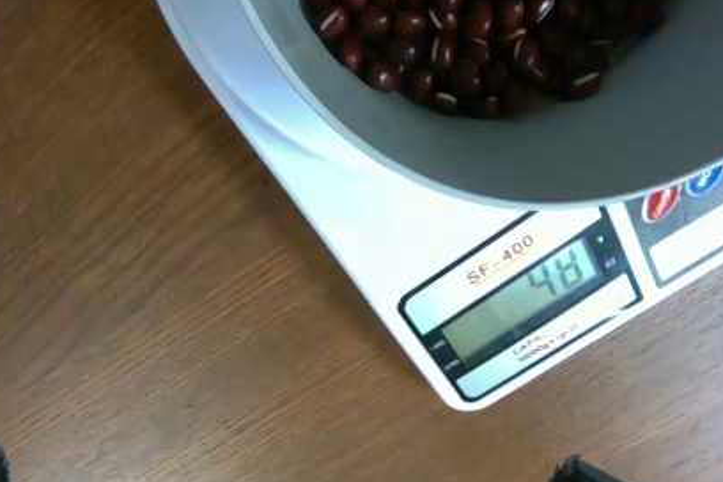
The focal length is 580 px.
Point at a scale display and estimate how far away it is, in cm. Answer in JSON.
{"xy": [564, 272], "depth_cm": 18.1}
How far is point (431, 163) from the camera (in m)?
0.10
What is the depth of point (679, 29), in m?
0.12
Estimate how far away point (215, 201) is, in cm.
18.3
